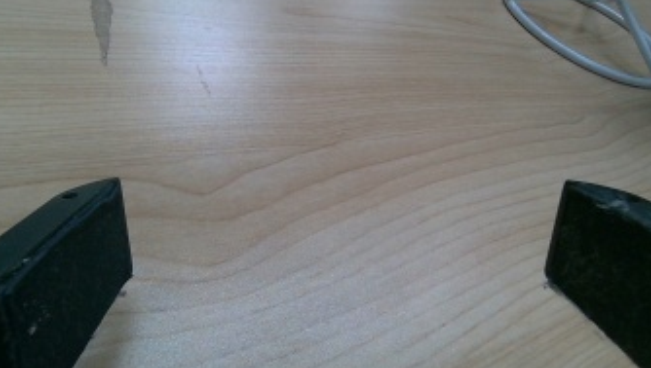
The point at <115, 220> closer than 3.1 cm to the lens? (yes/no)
No.

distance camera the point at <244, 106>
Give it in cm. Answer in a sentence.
The point at <244, 106> sits 16.1 cm from the camera.

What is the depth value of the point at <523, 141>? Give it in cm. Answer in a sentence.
The point at <523, 141> is at a depth of 20.9 cm.

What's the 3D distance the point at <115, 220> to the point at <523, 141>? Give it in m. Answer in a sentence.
The point at <115, 220> and the point at <523, 141> sit about 0.190 m from each other.

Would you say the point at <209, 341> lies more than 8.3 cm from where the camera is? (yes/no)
Yes.

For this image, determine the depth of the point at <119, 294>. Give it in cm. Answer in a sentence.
In camera coordinates, the point at <119, 294> has a depth of 10.3 cm.

